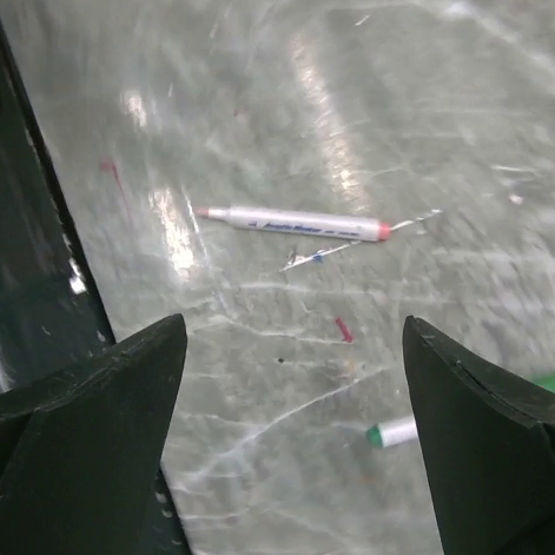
Suppose the pink cap at (384,231) gets nudged to the left in the picture; would it end up more centred?
Yes.
Looking through the wrist camera, on which side of the gripper would you not find the pink cap at (384,231): right or left?
Left.
